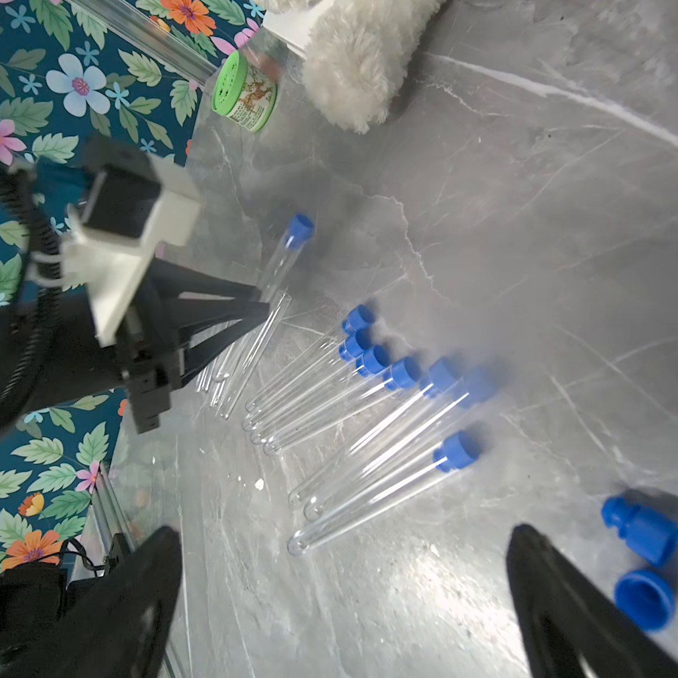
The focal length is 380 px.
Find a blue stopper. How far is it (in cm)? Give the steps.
Location: (649, 530)
Opposite edges: (627, 544), (652, 509)
Size in the image = √((652 − 627)² + (544 − 509)²) = 43 px
Actual size ≈ 1.5 cm
Distance = focal length × actual size / size in the image = 380 × 1.5 / 43 = 13.3 cm
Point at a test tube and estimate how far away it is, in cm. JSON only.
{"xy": [396, 379], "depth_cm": 22.4}
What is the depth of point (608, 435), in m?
0.152
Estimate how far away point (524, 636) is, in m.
0.086
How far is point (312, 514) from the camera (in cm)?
27.0
